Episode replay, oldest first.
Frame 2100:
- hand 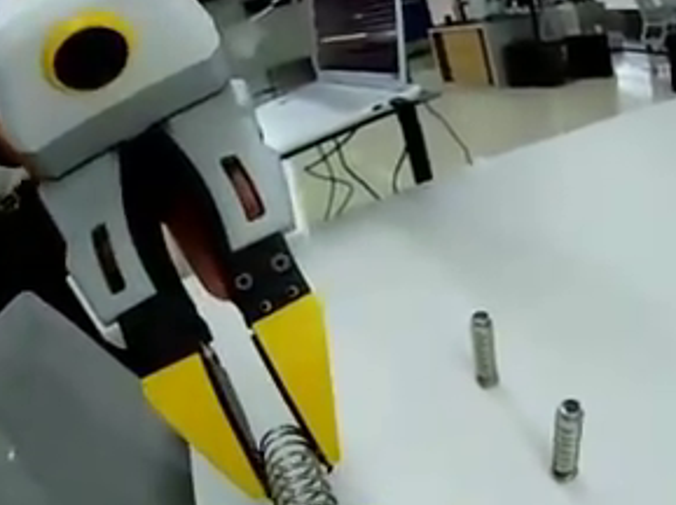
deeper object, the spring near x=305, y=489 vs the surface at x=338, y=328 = surface at x=338, y=328
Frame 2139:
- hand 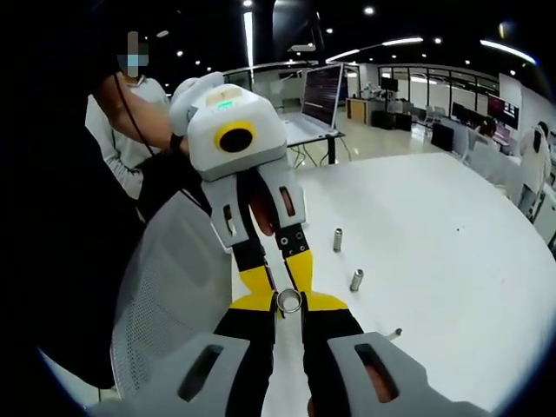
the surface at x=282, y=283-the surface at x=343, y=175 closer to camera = surface at x=282, y=283
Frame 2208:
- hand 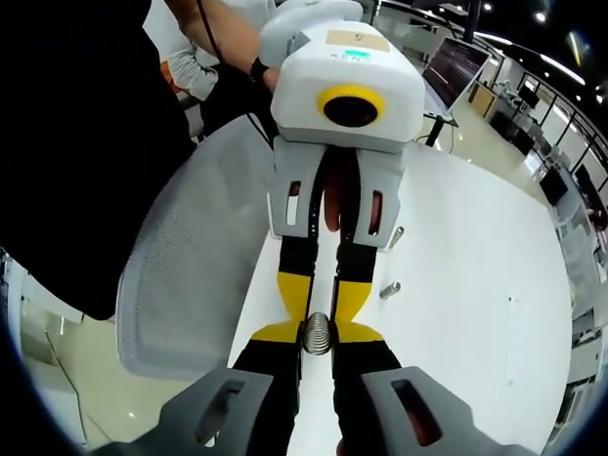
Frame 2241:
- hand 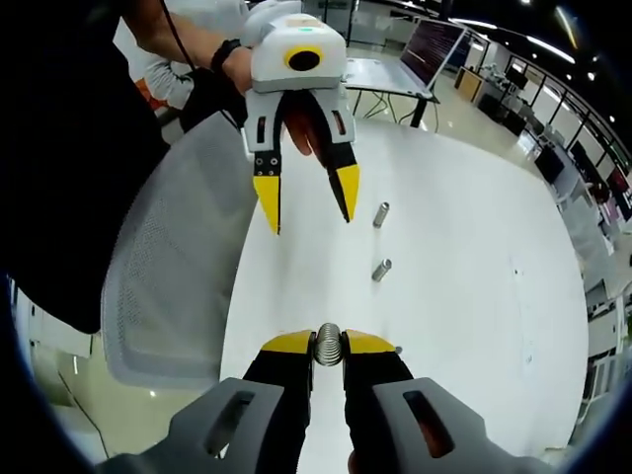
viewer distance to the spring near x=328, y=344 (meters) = 0.110
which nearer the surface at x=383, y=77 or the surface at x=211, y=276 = surface at x=211, y=276
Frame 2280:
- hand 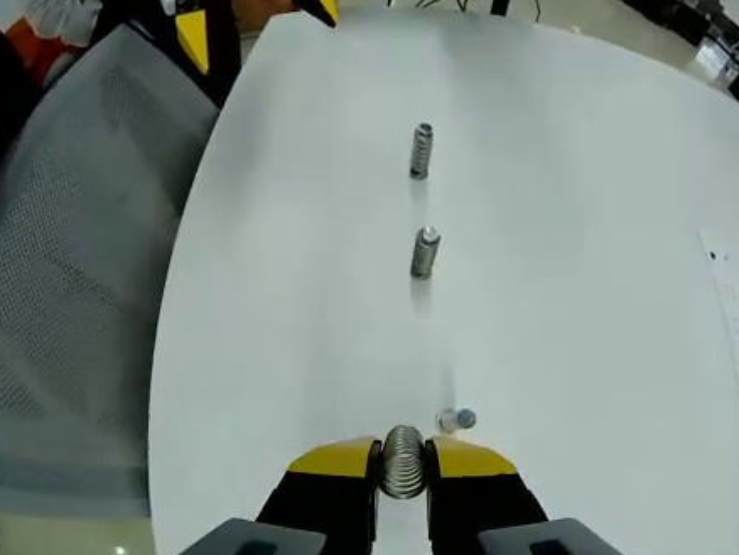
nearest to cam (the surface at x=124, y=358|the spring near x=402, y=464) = spring near x=402, y=464
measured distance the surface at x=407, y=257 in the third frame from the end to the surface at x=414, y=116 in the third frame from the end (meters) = 0.330
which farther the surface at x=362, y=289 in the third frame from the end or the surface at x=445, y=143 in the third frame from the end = surface at x=445, y=143 in the third frame from the end
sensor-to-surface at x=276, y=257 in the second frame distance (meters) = 0.375
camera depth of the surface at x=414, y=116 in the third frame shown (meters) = 0.072
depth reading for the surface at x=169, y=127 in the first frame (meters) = 0.159
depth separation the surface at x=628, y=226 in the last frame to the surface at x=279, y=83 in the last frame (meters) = 0.094
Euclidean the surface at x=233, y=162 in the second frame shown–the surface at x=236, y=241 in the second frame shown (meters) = 0.060
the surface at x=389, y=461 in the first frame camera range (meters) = 0.296
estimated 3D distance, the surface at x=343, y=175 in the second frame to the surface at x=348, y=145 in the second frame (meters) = 2.844
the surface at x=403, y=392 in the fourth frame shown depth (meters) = 0.051
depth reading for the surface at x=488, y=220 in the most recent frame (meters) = 0.293
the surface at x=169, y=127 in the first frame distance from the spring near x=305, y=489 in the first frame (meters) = 0.123
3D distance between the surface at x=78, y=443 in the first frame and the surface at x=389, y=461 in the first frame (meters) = 0.216
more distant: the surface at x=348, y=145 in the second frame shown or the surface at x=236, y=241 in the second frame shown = surface at x=348, y=145 in the second frame shown
